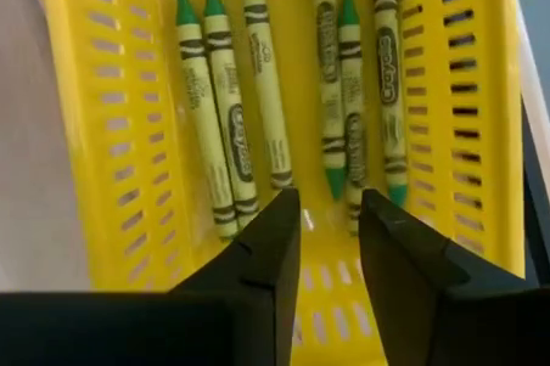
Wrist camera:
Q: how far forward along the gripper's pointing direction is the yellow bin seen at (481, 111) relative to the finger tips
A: 0.016 meters
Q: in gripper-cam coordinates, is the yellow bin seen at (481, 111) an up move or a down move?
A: up
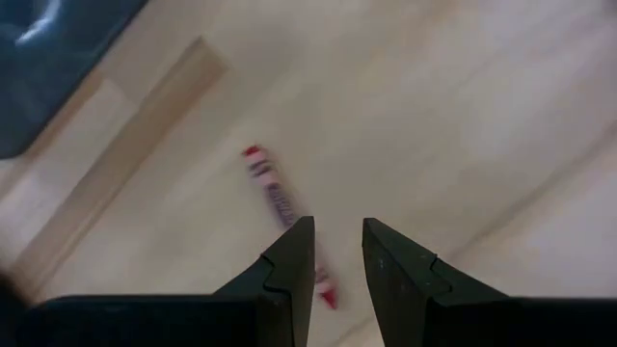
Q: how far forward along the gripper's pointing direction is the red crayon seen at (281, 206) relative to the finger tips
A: 0.048 meters
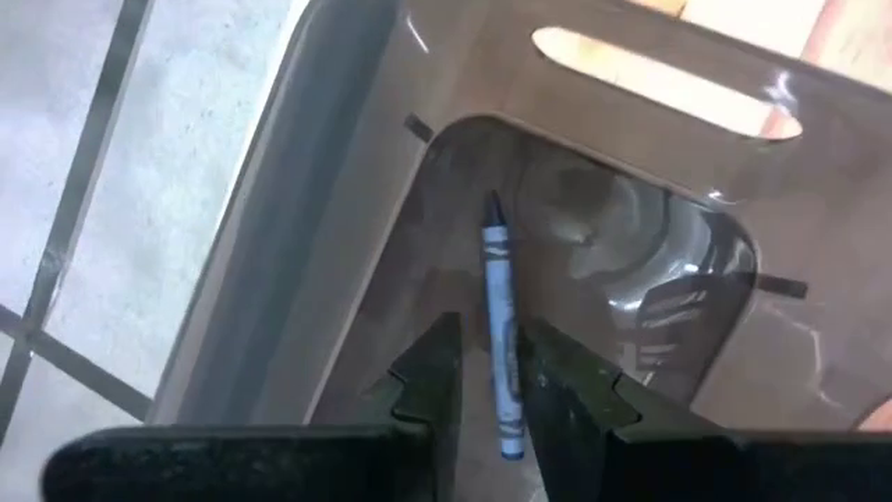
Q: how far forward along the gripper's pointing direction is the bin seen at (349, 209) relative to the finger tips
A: 0.073 meters
